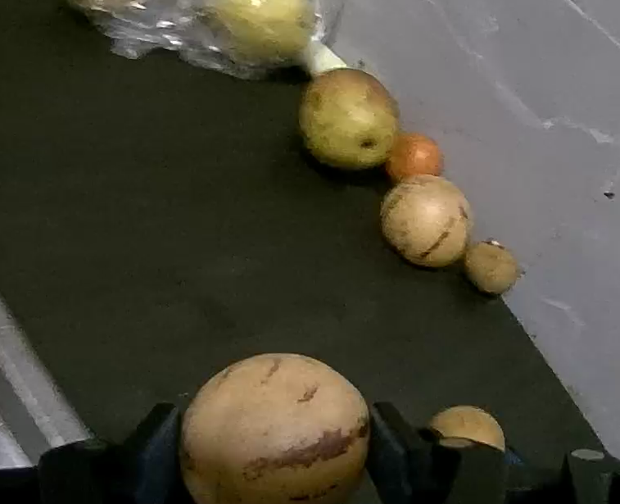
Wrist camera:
<question>Please report the distance between the lens and the dark green tabletop at (121, 212). I need it in inches. Format: JSON</question>
<answer>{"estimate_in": 9.6}</answer>
<question>Can you tell how far the small orange fruit at (414, 156) is from the camera? I need it in inches. Format: JSON</question>
<answer>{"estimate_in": 12.6}</answer>
<question>Camera distance of the small brown fruit at (491, 267)? I need it in inches. Format: JSON</question>
<answer>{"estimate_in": 11.7}</answer>
<question>How far does the reddish blush at (348, 107) lie from the point of view of this shot? I need it in inches. Format: JSON</question>
<answer>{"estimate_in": 11.3}</answer>
<question>The tan streaked round fruit at (426, 220) and point (450, 128): which one is nearer to the camera? Format: JSON</question>
<answer>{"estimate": "tan streaked round fruit at (426, 220)"}</answer>
<question>Let me know whether point (182, 186) is farther from the camera than 5.7 inches. Format: JSON</question>
<answer>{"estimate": true}</answer>
<question>Say how far the dark green tabletop at (121, 212) is from the small orange fruit at (414, 156). I need it in inches. Format: JSON</question>
<answer>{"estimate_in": 6.2}</answer>
